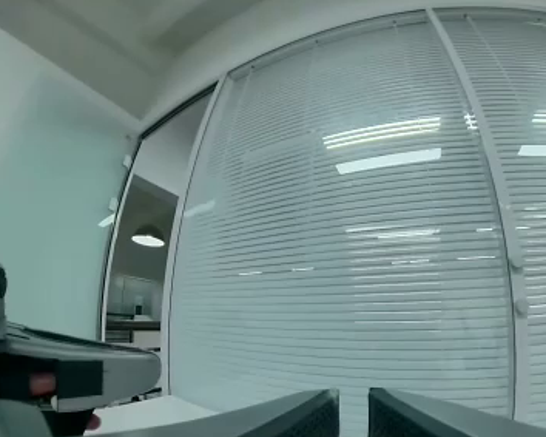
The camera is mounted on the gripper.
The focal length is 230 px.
**Which of the spot at pixel x=528, y=94 and the spot at pixel x=347, y=85 is the camera farther from? Return JSON.**
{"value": "spot at pixel x=347, y=85"}

**Which of the spot at pixel x=481, y=250 and the spot at pixel x=289, y=359 is the camera farther from? Return JSON.**
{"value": "spot at pixel x=289, y=359"}

**Which of the spot at pixel x=517, y=128 and the spot at pixel x=303, y=88 is the camera farther from? Return JSON.**
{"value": "spot at pixel x=303, y=88"}

**How far off is the spot at pixel x=452, y=366 from whoever took this picture? Answer in centimeters. Return JSON.**
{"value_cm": 31.6}

**So how far is the spot at pixel x=289, y=359 from the spot at pixel x=528, y=94? Answer in centimeters. Return JSON.**
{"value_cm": 107.5}

**How far off is the spot at pixel x=481, y=250 from the spot at pixel x=517, y=128? Answer in centimeters. Return JSON.**
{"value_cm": 39.3}

